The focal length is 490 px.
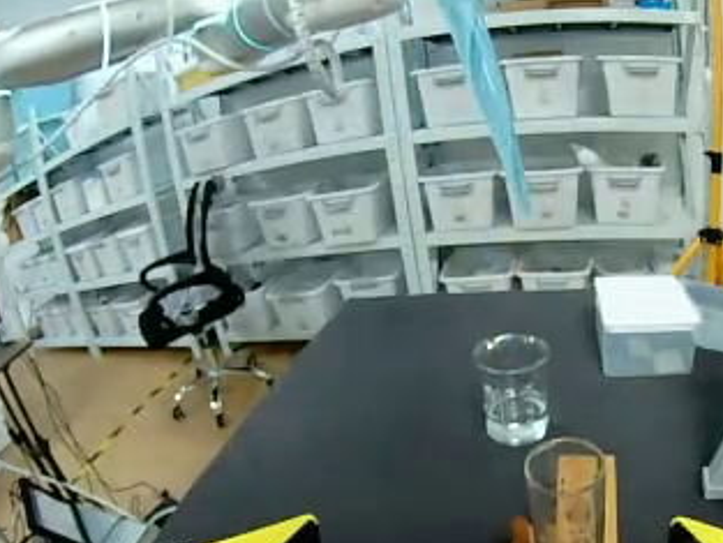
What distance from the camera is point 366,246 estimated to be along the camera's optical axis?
6.692 feet

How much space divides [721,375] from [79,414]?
296.0 cm

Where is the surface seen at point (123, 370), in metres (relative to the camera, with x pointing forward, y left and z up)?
(2.809, 1.550, -0.541)

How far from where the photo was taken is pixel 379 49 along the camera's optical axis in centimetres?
175.7

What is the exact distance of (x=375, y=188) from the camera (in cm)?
194.4

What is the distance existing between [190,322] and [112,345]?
171.0 cm

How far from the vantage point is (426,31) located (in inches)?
65.85

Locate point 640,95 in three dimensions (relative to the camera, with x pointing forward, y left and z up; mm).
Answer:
(1462, -938, 674)

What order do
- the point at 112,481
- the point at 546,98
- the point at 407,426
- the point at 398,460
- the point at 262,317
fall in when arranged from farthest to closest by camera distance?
the point at 262,317 > the point at 112,481 > the point at 546,98 > the point at 407,426 > the point at 398,460

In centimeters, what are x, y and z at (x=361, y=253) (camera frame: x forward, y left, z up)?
(244.7, 0.2, 9.3)

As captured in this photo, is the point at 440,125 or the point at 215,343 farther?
the point at 215,343

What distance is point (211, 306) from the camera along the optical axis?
6.284 ft

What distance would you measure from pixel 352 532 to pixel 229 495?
0.143 m

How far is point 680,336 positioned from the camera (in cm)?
41.0

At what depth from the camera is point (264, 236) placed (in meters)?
2.251

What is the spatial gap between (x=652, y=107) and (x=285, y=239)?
1608 millimetres

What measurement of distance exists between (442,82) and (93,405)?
96.70 inches

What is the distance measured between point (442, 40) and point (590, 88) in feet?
2.345

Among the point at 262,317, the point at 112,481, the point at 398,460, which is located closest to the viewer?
the point at 398,460

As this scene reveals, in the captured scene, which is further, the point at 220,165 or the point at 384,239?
the point at 220,165

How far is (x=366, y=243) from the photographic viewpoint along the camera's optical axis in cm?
203.3

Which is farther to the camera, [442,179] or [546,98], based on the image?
[442,179]

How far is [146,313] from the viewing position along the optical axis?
1.932 metres
